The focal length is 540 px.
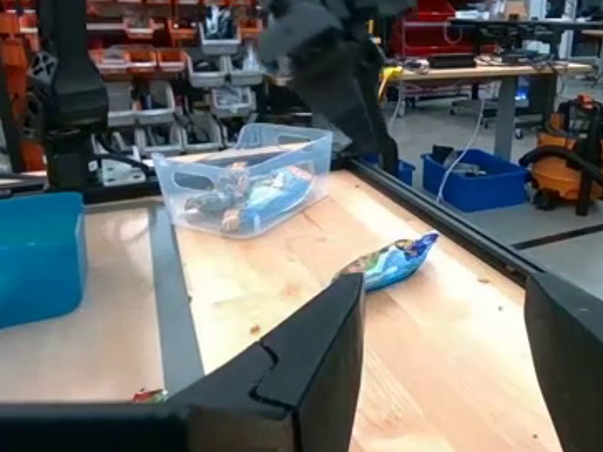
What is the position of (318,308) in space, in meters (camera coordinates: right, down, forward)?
(0.003, 0.013, 0.088)

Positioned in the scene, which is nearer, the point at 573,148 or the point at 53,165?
the point at 53,165

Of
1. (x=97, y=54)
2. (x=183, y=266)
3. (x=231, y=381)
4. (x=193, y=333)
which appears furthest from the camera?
(x=97, y=54)

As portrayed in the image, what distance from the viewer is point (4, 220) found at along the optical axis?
0.534 metres

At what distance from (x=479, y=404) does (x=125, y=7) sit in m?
2.224

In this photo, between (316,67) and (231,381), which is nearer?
(231,381)

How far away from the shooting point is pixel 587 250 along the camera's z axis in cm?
231.3

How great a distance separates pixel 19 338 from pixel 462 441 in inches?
13.28

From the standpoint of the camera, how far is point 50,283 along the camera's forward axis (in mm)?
461

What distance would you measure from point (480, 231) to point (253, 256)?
23.4cm

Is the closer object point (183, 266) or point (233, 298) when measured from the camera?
point (233, 298)

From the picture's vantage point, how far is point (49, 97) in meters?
0.656

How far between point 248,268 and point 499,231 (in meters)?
2.284

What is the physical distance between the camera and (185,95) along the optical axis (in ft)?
7.831

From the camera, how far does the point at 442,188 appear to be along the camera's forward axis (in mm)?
2842

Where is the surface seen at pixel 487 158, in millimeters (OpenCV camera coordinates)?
(1057, -381, 2936)

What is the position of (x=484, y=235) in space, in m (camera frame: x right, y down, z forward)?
(0.187, 0.010, 0.533)

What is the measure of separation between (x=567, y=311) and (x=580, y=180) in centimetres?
290.3

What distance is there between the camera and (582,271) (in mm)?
2142

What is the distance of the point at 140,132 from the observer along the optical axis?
2382 millimetres

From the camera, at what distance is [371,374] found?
0.373 meters

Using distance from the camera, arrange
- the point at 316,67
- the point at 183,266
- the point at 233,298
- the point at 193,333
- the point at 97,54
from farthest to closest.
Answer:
the point at 97,54 → the point at 183,266 → the point at 233,298 → the point at 193,333 → the point at 316,67

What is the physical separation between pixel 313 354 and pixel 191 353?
36.0cm
